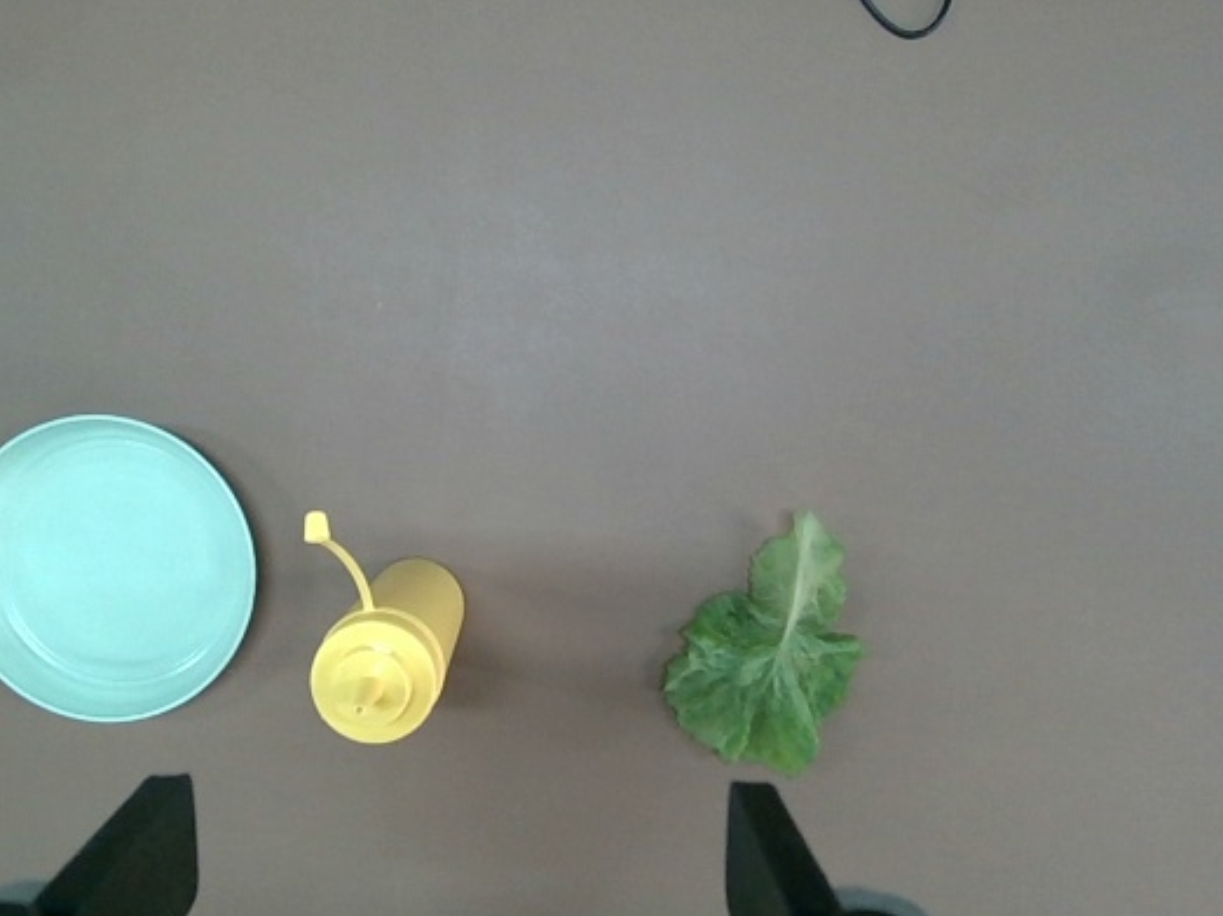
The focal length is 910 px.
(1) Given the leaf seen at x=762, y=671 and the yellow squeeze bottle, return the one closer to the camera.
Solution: the yellow squeeze bottle
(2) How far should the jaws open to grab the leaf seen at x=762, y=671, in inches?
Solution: 4.2 in
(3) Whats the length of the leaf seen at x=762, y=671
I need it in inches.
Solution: 6.4 in
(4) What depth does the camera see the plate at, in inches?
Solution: 23.2 in
